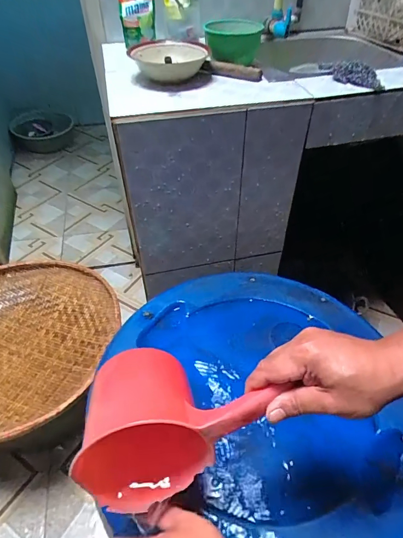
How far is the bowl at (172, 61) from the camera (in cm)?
74.4
